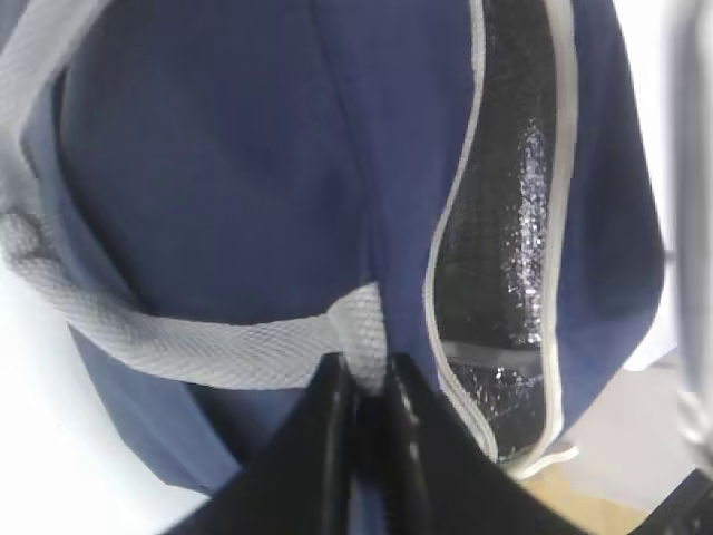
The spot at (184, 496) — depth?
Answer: Approximately 290 mm.
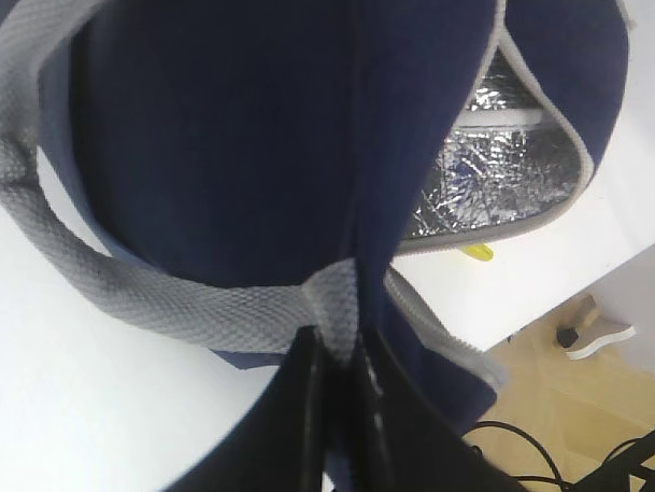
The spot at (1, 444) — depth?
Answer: Approximately 255 mm.
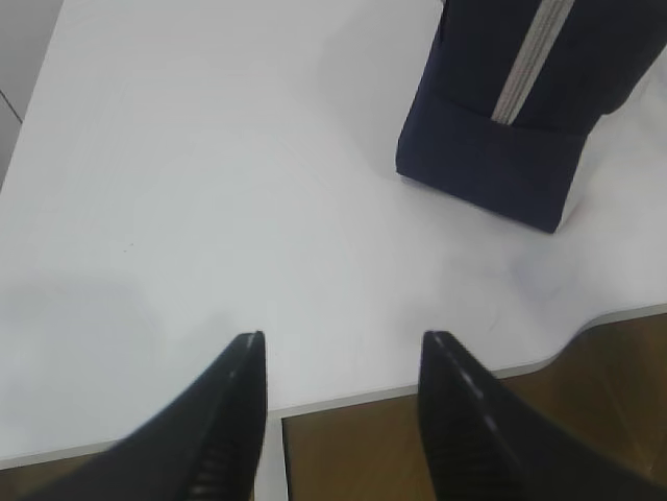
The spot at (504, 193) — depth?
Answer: Approximately 388 mm.
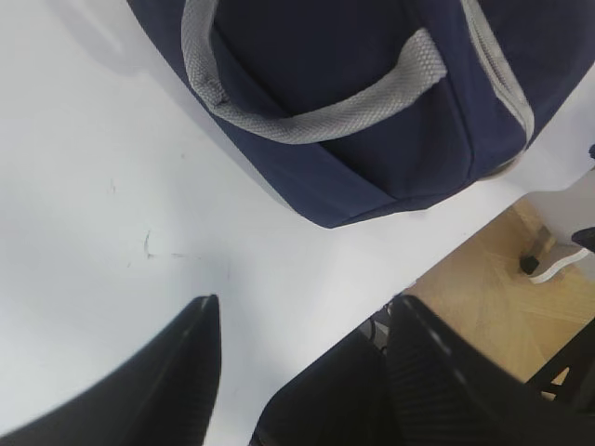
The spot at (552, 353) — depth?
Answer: Approximately 1488 mm.
